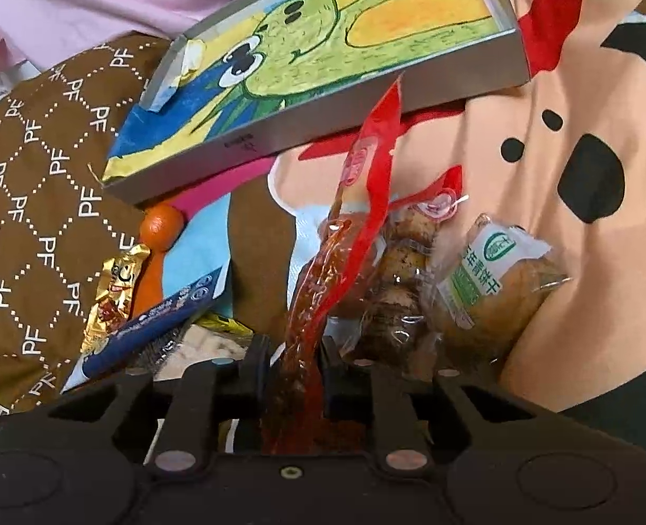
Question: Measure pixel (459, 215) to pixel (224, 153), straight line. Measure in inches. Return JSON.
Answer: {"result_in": 6.4}

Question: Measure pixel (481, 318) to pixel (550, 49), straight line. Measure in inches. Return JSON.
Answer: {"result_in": 7.2}

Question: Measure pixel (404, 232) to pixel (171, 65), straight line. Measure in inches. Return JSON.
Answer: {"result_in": 15.2}

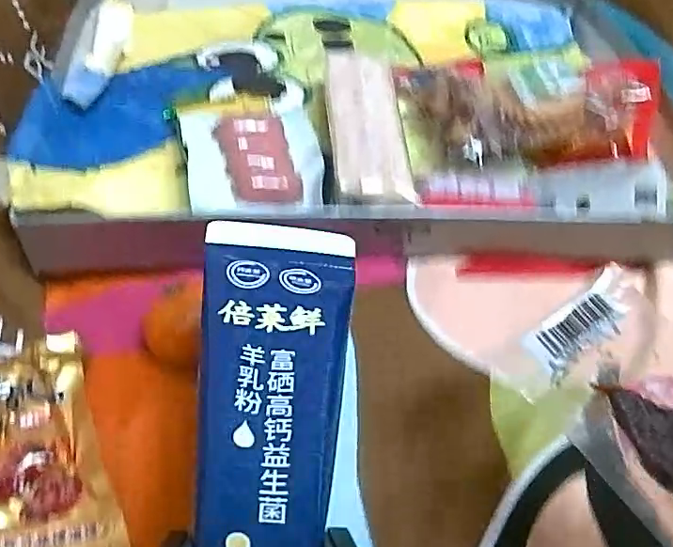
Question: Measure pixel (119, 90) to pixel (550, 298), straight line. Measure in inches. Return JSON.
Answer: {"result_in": 10.7}

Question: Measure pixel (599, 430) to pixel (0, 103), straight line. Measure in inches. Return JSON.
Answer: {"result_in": 13.3}

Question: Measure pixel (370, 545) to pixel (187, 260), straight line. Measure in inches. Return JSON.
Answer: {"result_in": 5.7}

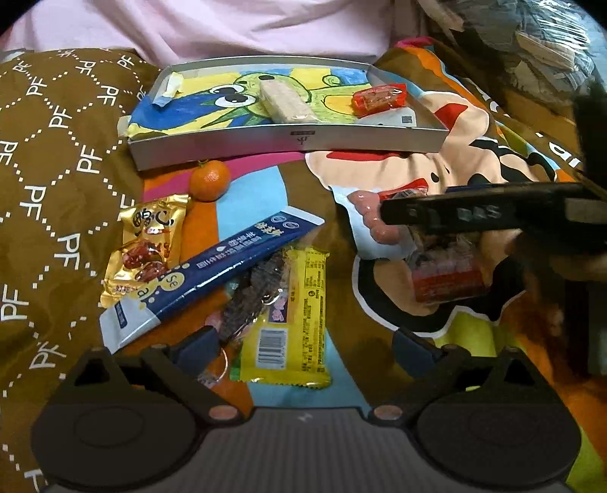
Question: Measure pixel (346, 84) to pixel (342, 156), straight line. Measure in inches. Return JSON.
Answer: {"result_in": 8.8}

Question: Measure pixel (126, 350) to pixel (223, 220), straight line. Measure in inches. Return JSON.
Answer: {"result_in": 4.9}

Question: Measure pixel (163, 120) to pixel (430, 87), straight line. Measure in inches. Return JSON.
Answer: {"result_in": 15.6}

